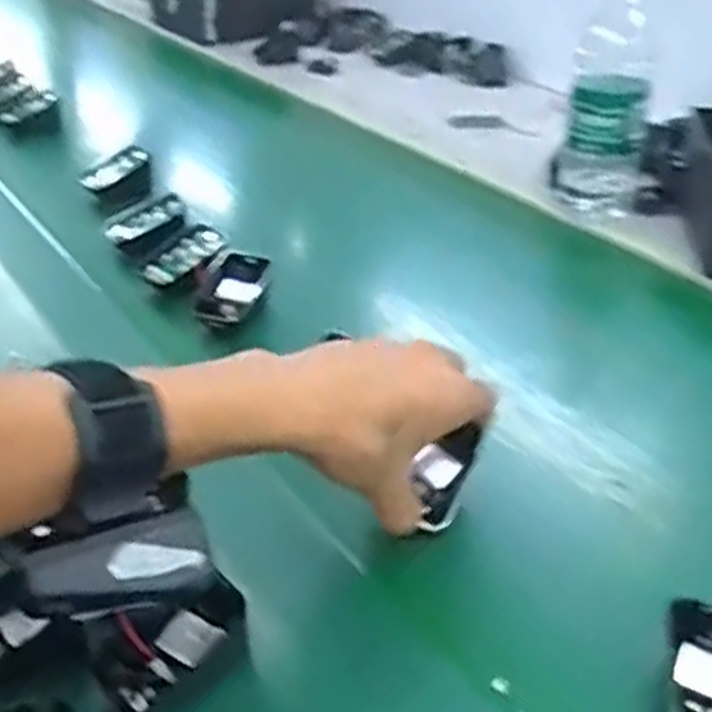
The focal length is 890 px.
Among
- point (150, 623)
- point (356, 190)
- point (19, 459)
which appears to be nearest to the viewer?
point (19, 459)

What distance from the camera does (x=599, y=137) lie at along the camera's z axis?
77.2 centimetres

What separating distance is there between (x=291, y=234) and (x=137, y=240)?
4.622ft

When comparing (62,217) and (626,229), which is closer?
(626,229)

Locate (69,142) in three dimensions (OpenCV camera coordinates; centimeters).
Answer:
(-34.2, -25.4, 105.8)

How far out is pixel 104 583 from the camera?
32.3cm

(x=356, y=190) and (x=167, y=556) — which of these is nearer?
(x=167, y=556)

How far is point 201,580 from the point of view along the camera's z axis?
1.120ft

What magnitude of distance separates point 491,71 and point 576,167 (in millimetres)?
461

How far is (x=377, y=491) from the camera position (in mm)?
418

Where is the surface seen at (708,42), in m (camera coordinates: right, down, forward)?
(0.483, -0.428, 1.223)

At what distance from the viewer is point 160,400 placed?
341 millimetres

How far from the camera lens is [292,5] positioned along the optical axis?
1509mm

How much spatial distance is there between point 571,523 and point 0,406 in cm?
32.9

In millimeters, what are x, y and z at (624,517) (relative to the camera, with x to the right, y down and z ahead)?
(154, 93, 513)

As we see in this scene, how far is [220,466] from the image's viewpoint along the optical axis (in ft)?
1.49

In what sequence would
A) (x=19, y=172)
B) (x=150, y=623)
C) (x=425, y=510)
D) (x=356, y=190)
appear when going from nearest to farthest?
(x=150, y=623) < (x=425, y=510) < (x=19, y=172) < (x=356, y=190)

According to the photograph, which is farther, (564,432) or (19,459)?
(564,432)

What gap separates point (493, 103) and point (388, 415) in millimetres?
808

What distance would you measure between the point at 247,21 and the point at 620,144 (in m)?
0.92

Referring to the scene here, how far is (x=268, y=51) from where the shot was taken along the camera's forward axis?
51.41 inches

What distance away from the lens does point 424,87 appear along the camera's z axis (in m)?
1.31

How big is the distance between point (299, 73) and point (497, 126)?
360 mm
